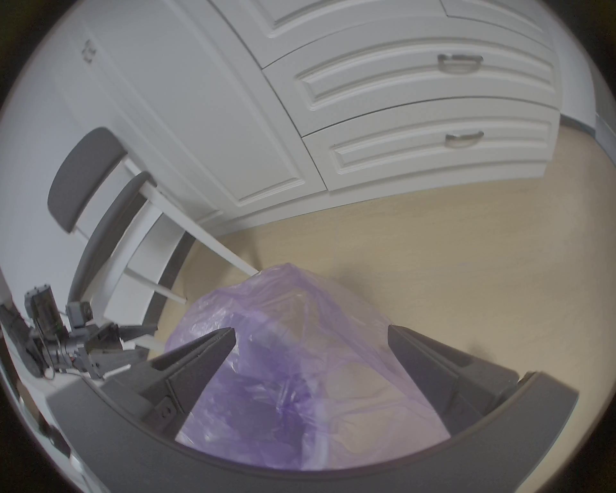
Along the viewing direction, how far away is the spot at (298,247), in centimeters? ~54.0 cm.
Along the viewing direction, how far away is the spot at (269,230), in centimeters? ~66.8 cm.
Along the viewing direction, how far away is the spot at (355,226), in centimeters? ~48.6 cm.
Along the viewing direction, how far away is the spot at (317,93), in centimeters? ~27.3 cm.
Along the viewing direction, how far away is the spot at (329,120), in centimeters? ~32.1 cm.
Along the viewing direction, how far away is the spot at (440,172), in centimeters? ~36.6 cm.
